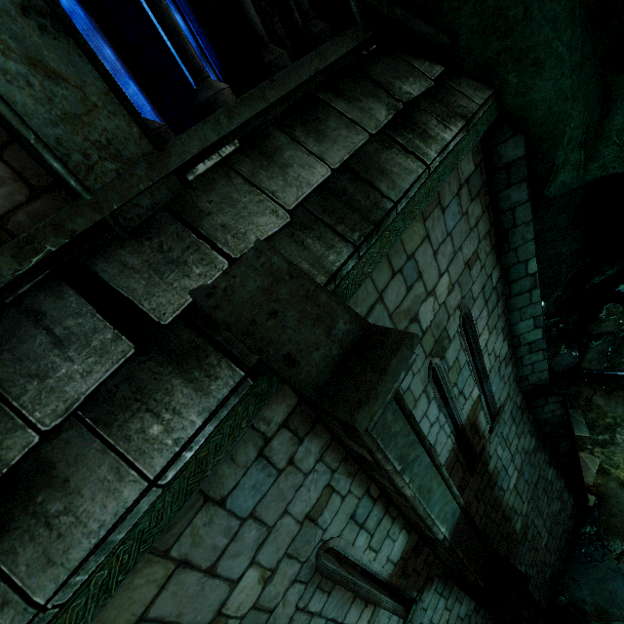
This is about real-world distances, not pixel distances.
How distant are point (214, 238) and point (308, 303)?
827 millimetres

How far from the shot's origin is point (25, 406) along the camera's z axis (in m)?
1.68

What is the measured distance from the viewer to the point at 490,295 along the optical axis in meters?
5.05

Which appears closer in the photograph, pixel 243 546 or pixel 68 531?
pixel 68 531

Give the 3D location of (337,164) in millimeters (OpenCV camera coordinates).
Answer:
(226, -1295, 2734)

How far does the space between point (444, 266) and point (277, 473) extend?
9.89ft

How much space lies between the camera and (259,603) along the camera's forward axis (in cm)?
265

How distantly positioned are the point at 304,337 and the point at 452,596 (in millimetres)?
6800

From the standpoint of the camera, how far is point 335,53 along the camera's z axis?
9.96 feet

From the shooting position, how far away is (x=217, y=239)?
2.24 m

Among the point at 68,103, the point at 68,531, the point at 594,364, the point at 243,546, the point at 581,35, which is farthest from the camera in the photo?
the point at 594,364

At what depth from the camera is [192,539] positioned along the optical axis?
2152 mm

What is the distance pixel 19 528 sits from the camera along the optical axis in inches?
59.6

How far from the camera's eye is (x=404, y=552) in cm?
434

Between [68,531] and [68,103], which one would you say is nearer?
[68,531]

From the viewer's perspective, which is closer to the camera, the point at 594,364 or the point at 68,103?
the point at 68,103

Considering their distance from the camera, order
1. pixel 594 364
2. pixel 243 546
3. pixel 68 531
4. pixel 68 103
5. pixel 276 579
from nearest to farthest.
1. pixel 68 531
2. pixel 68 103
3. pixel 243 546
4. pixel 276 579
5. pixel 594 364

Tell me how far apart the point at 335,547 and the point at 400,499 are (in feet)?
3.03

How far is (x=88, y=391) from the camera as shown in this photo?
5.80 feet

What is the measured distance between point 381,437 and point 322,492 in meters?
0.99

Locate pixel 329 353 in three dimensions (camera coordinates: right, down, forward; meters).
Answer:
(0.12, 0.28, 2.10)

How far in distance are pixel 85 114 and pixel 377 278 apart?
8.20 feet

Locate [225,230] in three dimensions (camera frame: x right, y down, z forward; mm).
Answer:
(-631, -595, 2281)
